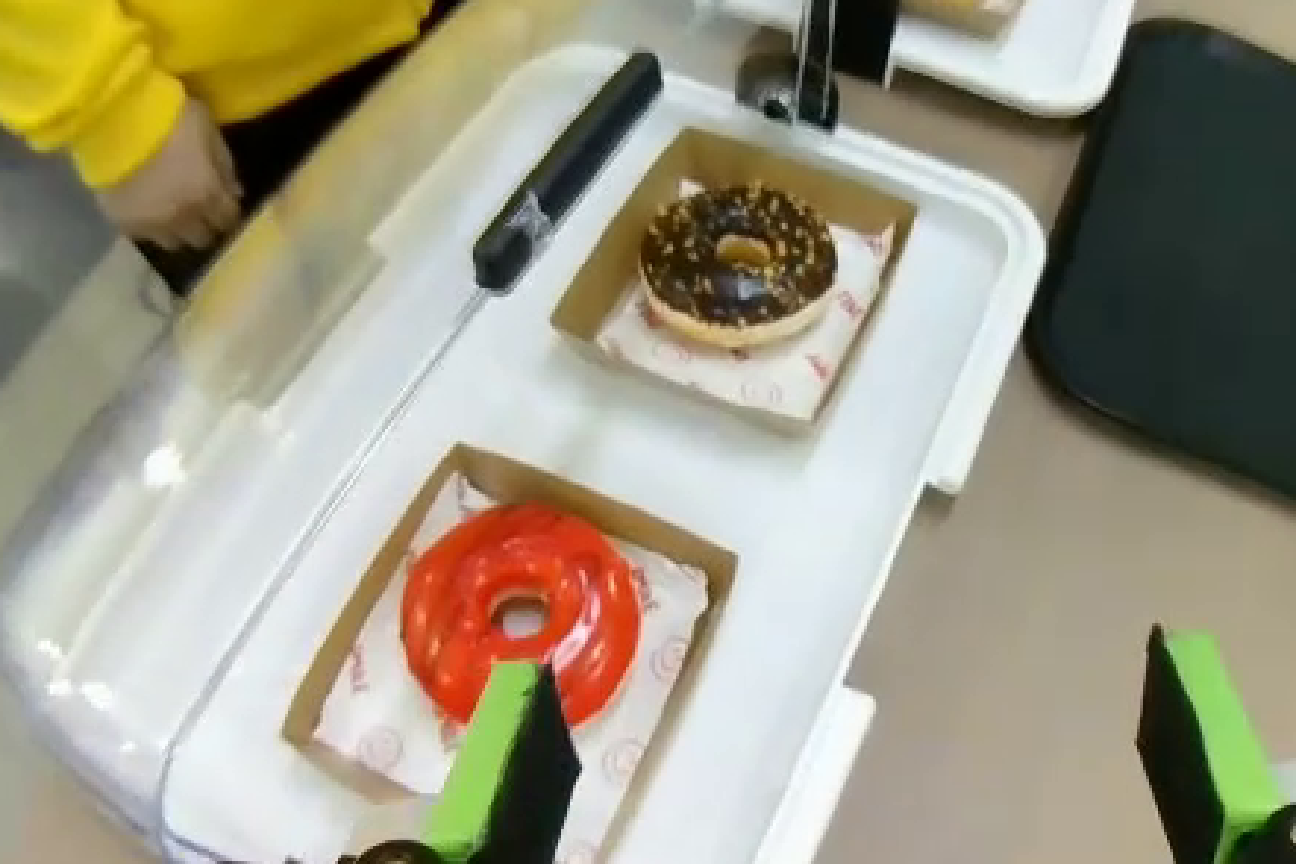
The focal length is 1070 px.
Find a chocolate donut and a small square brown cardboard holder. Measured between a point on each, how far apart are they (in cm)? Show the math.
Chocolate donut: at (736, 260), depth ~ 50.2 cm
Small square brown cardboard holder: at (709, 160), depth ~ 54.8 cm
Difference across the image ~ 5.8 cm
Depth difference = 54.8 - 50.2 = 4.6 cm
Total distance = sqrt(difference across the image**2 + depth difference**2) = sqrt(5.8**2 + 4.6**2) = 7.4 cm
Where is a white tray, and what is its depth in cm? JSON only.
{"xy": [1050, 63], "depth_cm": 63.4}
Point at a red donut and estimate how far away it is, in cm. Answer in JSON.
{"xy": [501, 556], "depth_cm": 39.3}
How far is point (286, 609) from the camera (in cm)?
41.0
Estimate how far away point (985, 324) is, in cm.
50.1
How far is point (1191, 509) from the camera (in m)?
0.470
